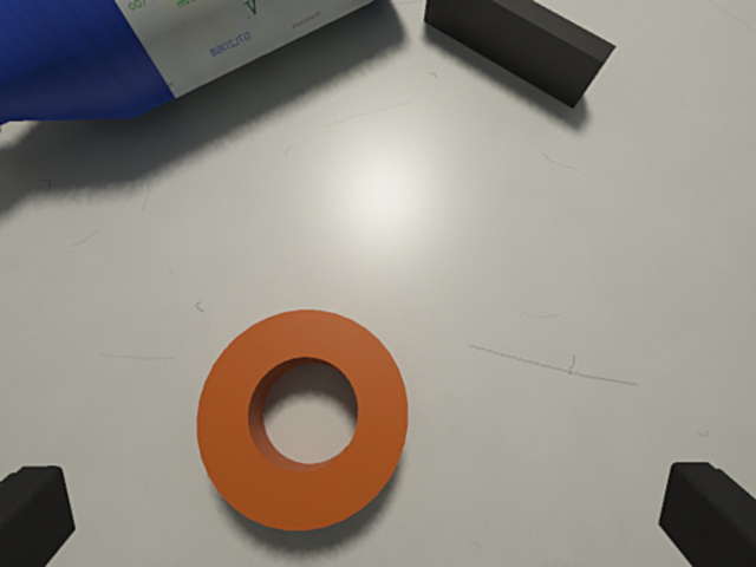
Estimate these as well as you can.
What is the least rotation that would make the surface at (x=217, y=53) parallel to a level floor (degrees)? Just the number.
84

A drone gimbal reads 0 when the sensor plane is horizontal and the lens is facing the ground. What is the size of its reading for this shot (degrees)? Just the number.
17

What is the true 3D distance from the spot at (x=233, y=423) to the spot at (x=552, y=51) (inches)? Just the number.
7

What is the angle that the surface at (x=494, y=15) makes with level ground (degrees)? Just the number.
90

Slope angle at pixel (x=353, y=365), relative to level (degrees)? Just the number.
0

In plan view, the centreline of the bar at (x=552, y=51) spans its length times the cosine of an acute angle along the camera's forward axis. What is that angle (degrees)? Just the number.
57

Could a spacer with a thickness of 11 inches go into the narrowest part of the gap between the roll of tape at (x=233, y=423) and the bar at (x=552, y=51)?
No.

